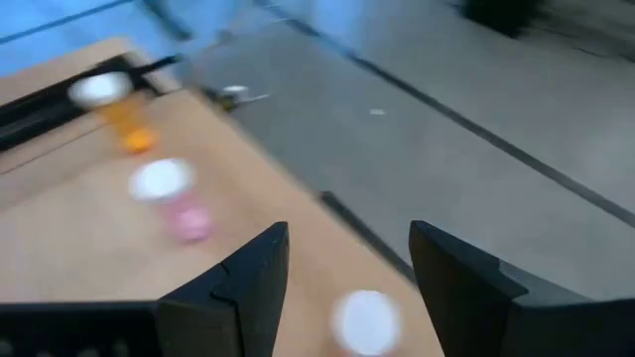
- camera depth of the surface at column 520, row 68 (m): 1.96
- the surface at column 212, row 110 observed depth (m): 0.29
- the surface at column 498, row 45/the surface at column 449, row 102 closer to camera: surface at column 449, row 102
- camera range to the surface at column 34, row 31 (m): 2.11
- the surface at column 350, row 330 observed depth (m): 0.13
- the surface at column 498, row 45 → the surface at column 520, row 68 length (m): 0.26
- range to the surface at column 584, row 132 (m): 1.65
